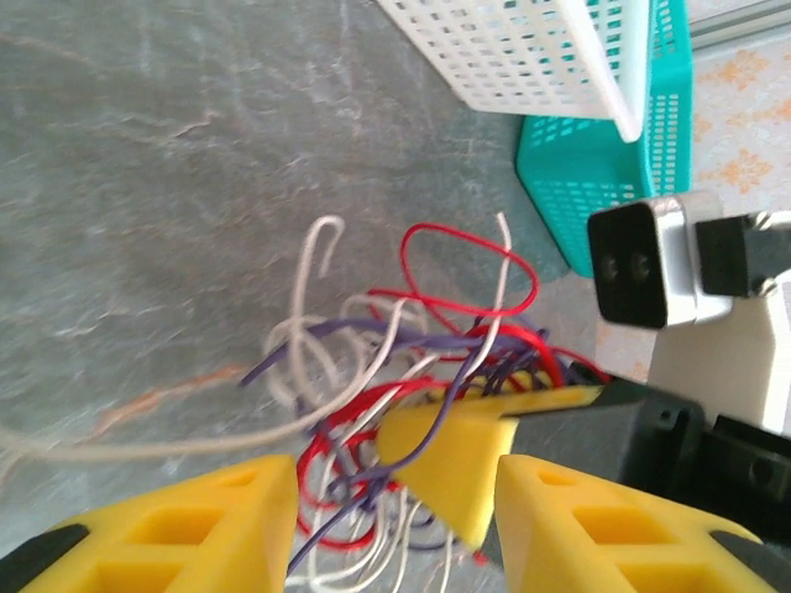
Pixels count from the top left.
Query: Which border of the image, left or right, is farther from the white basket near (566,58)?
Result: Left.
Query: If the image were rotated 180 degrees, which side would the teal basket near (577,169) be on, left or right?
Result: Left.
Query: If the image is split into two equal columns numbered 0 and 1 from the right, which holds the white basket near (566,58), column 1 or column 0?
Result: Column 0.
